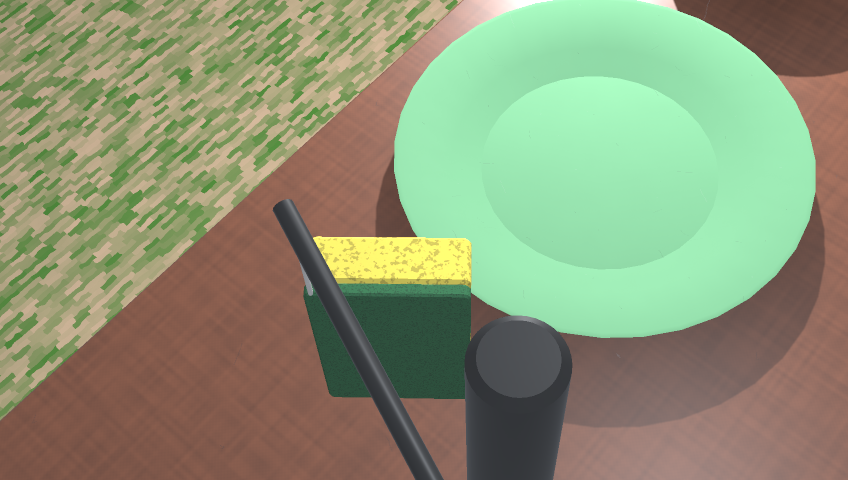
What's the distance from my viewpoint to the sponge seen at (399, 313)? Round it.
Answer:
approx. 47 cm
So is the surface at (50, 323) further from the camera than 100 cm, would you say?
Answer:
yep
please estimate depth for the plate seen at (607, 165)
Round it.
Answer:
approx. 70 cm
